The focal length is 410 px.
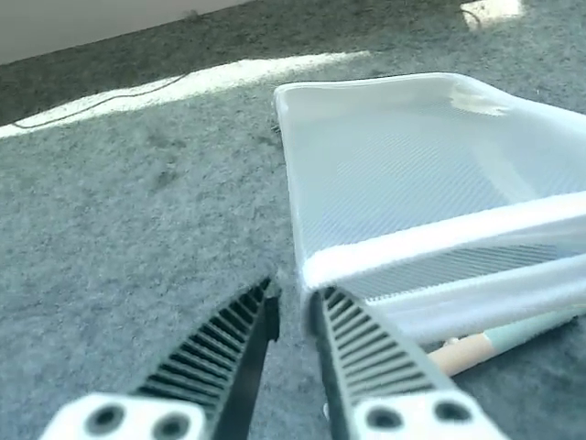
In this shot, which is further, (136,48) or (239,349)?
(136,48)

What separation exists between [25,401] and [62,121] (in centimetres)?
20.3

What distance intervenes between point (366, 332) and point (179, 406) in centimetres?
4.4

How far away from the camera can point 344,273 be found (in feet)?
0.376

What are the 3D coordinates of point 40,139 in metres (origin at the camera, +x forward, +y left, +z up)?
(0.309, 0.186, 0.058)

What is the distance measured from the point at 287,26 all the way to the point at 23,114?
221 mm

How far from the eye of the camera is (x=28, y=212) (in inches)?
10.70

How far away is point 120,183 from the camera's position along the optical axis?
0.894ft

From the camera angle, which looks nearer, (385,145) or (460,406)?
(460,406)

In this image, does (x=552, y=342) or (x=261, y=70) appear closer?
(x=552, y=342)

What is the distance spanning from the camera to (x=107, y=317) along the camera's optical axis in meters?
0.222

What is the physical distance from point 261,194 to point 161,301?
0.270 feet

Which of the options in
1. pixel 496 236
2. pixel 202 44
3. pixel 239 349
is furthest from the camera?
pixel 202 44

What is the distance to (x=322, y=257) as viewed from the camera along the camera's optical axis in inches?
4.67

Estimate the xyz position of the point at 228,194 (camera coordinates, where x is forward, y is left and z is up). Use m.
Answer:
(0.254, 0.038, 0.014)

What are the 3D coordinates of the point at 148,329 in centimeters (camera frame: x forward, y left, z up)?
(21.5, 7.3, -5.7)

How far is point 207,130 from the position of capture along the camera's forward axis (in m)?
0.287

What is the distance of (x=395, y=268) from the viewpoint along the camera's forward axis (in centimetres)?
12.1

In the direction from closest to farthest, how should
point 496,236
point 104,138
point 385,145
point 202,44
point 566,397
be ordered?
point 496,236 → point 566,397 → point 385,145 → point 104,138 → point 202,44

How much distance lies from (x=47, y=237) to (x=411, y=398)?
0.251 metres

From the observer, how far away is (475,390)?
0.177m

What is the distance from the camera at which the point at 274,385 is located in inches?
7.50

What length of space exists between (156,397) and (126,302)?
6.21 inches
